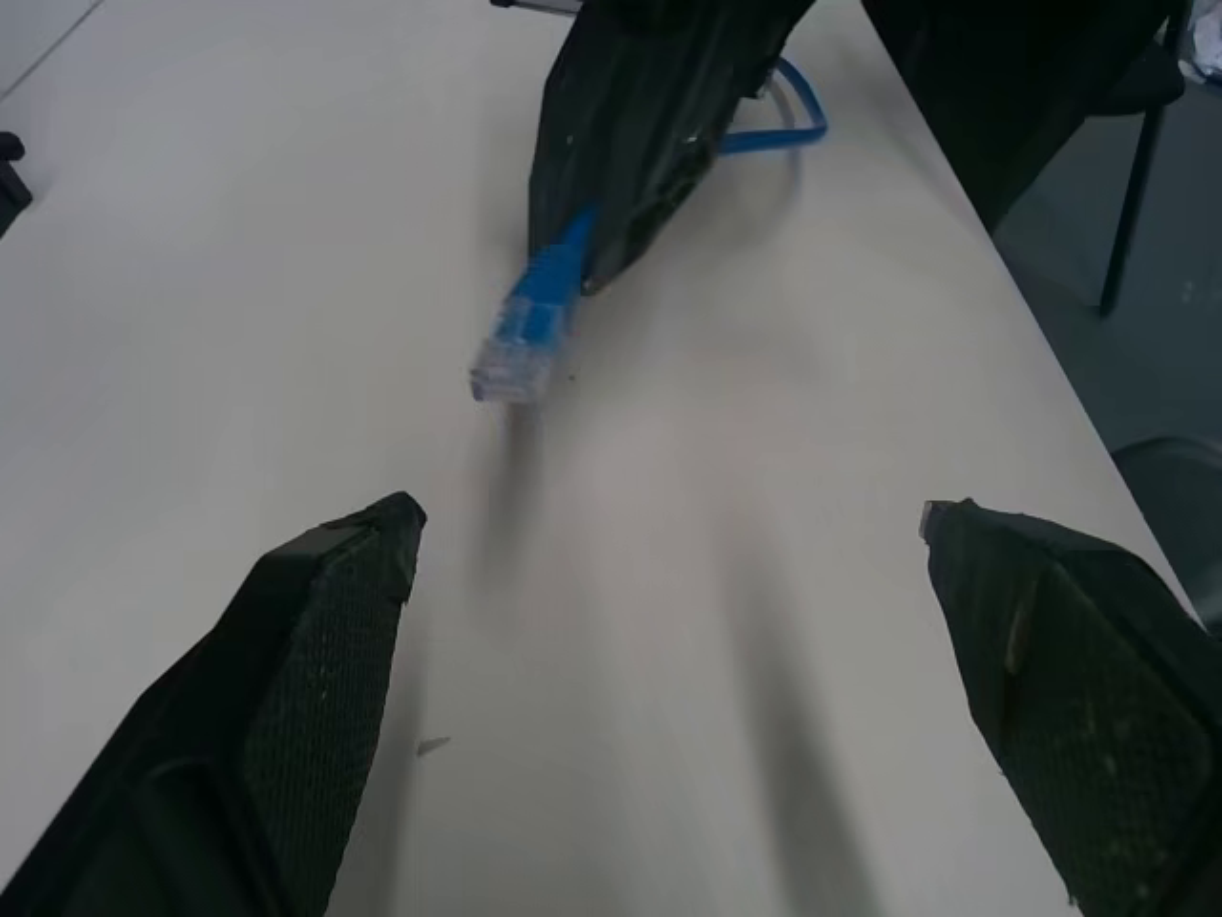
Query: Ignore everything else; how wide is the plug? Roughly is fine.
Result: 12 millimeters
